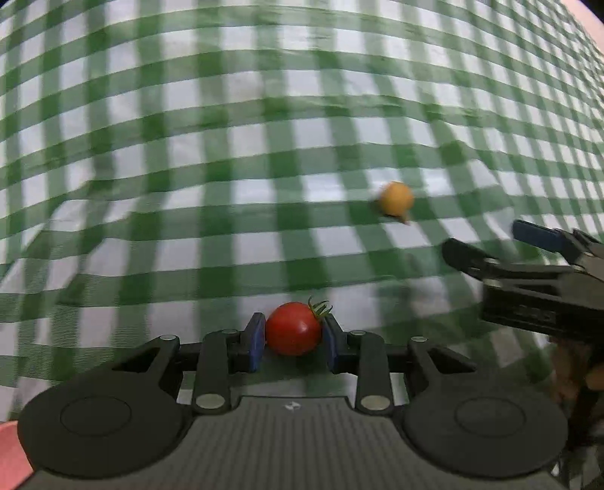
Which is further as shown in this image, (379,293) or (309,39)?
(309,39)

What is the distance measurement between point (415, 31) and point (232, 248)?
0.331 m

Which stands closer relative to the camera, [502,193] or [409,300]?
[409,300]

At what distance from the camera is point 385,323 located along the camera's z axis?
176 millimetres

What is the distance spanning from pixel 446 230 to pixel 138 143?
30.1 cm

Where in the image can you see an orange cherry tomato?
(396, 198)

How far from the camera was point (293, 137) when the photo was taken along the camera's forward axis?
9.68 inches

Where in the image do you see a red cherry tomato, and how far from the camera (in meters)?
(293, 328), 0.137 meters

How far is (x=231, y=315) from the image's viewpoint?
173 millimetres

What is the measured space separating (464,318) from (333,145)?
18.8 centimetres

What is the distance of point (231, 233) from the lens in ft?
0.688

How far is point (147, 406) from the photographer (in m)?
0.052

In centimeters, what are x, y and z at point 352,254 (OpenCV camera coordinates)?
(4.3, 0.2, 20.5)

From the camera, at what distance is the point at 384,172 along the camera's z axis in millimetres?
247

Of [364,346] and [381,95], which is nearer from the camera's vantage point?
[364,346]

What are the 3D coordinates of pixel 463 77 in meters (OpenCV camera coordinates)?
(0.215, -0.221, 0.256)

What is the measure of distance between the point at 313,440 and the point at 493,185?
0.295m

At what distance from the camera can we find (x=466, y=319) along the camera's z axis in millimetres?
179

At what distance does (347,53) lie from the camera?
0.790ft

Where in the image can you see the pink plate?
[11,456]
